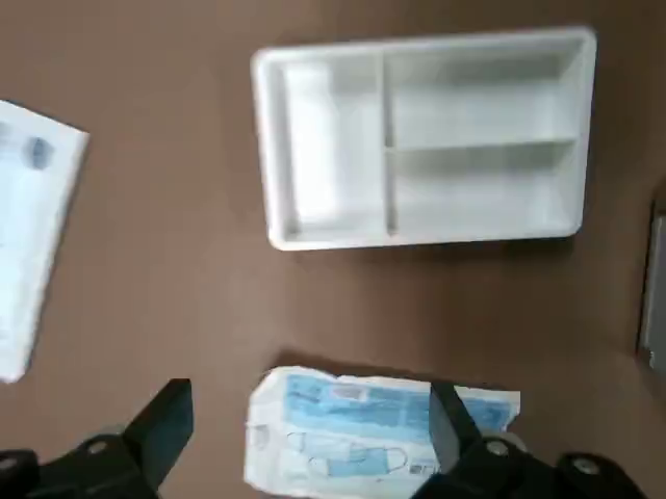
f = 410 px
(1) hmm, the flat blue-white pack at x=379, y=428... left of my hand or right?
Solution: right
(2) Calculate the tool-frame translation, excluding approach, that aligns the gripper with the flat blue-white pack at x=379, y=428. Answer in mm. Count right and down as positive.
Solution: 45, 133
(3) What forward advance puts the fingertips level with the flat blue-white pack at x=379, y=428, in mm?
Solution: 196
